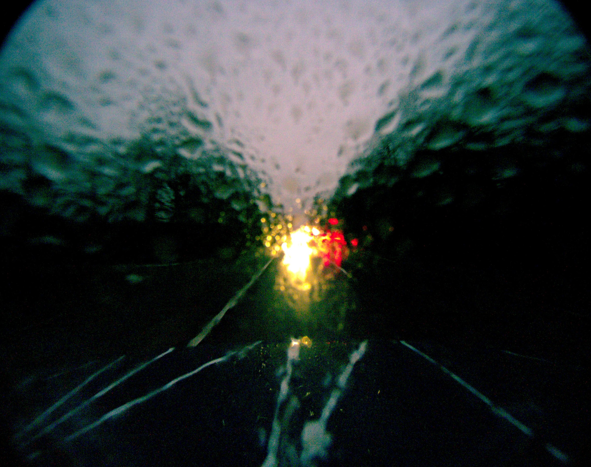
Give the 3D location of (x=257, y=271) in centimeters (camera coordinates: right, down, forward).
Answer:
(-174, 161, 933)

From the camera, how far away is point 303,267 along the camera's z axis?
9846 millimetres

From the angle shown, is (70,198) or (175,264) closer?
(175,264)

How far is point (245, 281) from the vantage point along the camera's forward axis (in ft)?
25.4

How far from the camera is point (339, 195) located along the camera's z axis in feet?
177

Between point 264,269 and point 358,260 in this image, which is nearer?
point 264,269

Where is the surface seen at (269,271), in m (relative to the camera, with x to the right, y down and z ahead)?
(-1.23, 1.61, 9.29)

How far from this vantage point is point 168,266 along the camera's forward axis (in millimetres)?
15144

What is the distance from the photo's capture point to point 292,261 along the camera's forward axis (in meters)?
12.4

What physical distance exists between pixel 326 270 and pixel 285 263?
11.0ft

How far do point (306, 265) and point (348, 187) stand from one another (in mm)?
42317

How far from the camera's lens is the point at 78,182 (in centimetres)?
2848

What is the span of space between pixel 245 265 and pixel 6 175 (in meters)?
9.44

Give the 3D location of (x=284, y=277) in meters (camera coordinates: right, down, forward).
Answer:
(-0.47, 1.61, 8.06)

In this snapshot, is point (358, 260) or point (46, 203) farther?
point (46, 203)

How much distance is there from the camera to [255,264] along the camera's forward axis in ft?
40.6

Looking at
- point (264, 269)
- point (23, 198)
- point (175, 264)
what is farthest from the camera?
point (23, 198)

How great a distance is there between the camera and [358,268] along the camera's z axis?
9443mm

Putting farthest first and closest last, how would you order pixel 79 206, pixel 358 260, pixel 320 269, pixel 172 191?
pixel 79 206
pixel 172 191
pixel 358 260
pixel 320 269

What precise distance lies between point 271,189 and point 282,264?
1828 inches

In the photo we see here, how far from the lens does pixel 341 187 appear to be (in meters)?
55.7

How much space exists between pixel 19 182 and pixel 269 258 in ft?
130

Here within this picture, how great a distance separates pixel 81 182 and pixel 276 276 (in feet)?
119
